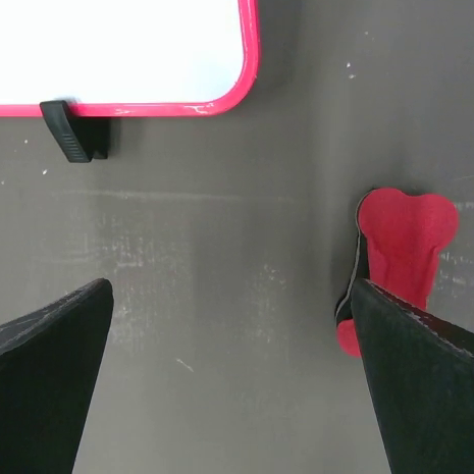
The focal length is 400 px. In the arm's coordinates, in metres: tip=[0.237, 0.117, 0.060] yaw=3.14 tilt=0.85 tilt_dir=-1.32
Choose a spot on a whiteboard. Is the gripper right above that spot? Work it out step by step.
Whiteboard: at (122, 50)
Spot straight below the gripper: (260, 268)
Gap right in the picture ≈ -0.051 m
Gap up in the picture ≈ 0.095 m
Picture right, in the arm's axes = (cos(yaw), sin(yaw)) = (cos(3.14), sin(3.14)) = (-1.000, 0.002)
Picture up, in the arm's axes = (-sin(yaw), cos(yaw)) = (-0.002, -1.000)
Move = gap right * picture right + gap up * picture up = -0.051 * (-1.000, 0.002) + 0.095 * (-0.002, -1.000) = (0.051, -0.095) m
Goal = tip + move = (0.237, 0.117) + (0.051, -0.095) = (0.288, 0.022) m
Length of the move = sqrt(0.051^2 + (-0.095)^2) = 0.108 m
Lined up (within 0.02 m)? 0.108 >= 0.02, so no
